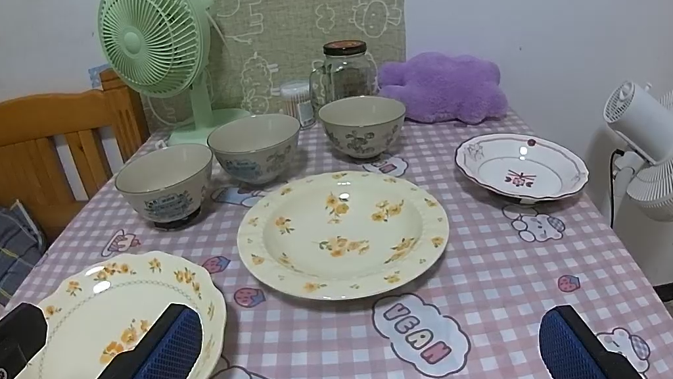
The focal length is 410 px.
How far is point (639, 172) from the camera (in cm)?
67.1
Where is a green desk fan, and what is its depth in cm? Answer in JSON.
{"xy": [152, 22], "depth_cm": 46.6}
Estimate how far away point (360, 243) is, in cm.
40.8
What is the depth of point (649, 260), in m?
1.032
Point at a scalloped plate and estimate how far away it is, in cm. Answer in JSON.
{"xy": [522, 167], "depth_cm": 53.0}
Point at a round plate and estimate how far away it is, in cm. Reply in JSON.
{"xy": [335, 235], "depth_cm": 42.0}
